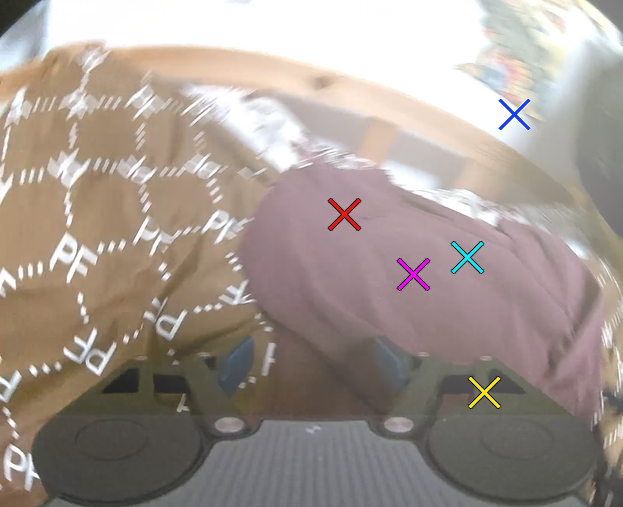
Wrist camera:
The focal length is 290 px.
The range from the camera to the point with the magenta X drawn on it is 0.252 meters.
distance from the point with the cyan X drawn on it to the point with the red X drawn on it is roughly 0.139 meters
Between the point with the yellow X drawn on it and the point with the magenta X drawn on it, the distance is 0.192 meters.
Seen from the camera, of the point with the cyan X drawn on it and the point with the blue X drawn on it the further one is the point with the blue X drawn on it.
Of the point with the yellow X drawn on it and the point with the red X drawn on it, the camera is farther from the point with the red X drawn on it.
